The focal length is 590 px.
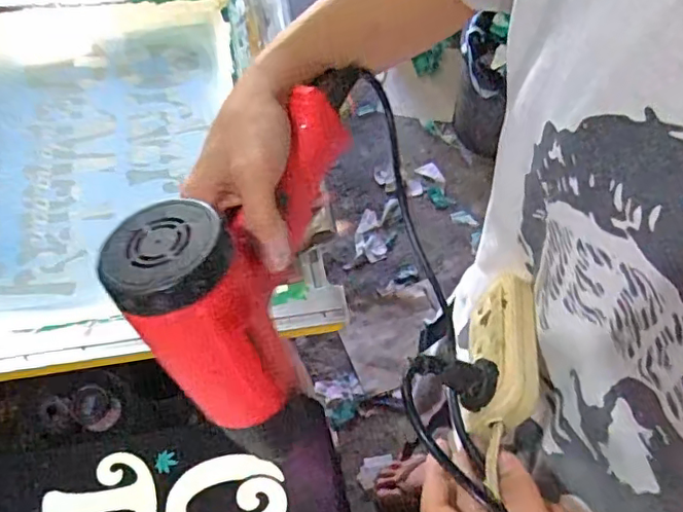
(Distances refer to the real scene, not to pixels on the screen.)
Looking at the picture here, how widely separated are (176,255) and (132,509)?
0.339 metres

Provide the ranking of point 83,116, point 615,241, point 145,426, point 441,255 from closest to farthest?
point 615,241, point 145,426, point 83,116, point 441,255

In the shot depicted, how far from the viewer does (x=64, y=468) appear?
0.545 m

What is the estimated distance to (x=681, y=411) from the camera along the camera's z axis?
280 mm

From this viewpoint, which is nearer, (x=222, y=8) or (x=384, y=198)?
(x=222, y=8)

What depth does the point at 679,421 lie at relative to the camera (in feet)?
0.931

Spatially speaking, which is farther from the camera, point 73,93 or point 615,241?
point 73,93

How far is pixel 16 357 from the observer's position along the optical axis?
55.1cm

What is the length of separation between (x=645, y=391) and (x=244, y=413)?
0.762 feet

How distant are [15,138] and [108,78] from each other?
5.28 inches

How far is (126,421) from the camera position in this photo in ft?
1.838

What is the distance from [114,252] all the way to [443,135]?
5.356ft

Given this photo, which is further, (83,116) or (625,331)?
(83,116)

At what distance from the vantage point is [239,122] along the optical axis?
35.8cm

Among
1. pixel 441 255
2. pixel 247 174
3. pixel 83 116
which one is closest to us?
pixel 247 174

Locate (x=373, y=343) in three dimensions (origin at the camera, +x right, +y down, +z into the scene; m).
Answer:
(0.083, 0.224, 1.506)

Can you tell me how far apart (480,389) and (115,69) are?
64.4cm

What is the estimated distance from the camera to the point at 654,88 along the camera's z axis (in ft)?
0.794

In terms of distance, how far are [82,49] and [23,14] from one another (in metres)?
0.085

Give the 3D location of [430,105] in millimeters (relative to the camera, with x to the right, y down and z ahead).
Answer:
(287, -486, 1906)

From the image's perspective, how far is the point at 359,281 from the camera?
1.624 meters

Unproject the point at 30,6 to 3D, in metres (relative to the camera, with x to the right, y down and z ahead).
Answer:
(-0.405, -0.324, 0.768)

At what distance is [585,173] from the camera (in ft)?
0.963
